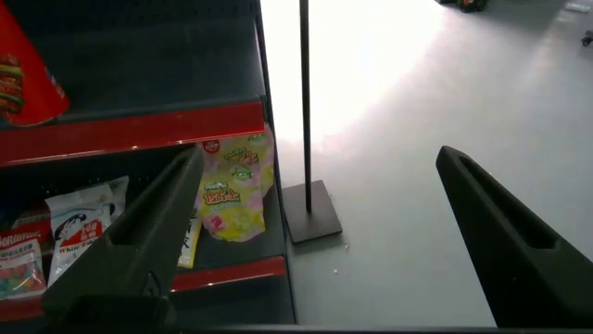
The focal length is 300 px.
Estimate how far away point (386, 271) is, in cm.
119.7
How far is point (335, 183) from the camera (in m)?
1.490
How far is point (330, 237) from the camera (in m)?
1.302
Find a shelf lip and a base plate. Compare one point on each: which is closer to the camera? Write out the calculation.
Shelf lip: at (46, 143), depth ≈ 35.4 cm
Base plate: at (313, 225), depth ≈ 128.1 cm
Depths: 35.4 < 128.1
Closer: shelf lip
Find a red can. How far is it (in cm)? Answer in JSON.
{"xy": [33, 98], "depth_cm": 33.4}
